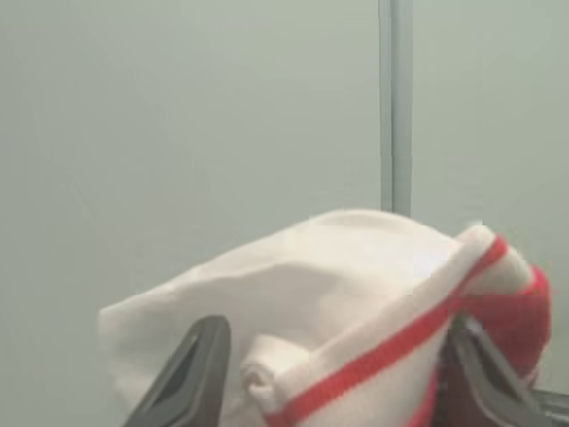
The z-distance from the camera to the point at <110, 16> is twenty-six inches.
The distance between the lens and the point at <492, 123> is forty inches.
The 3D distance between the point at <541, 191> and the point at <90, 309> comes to thirty-seven inches.
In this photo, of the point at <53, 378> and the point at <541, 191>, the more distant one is the point at <541, 191>.
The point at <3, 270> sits twenty-four inches from the camera.
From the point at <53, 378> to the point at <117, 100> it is thirteen inches.
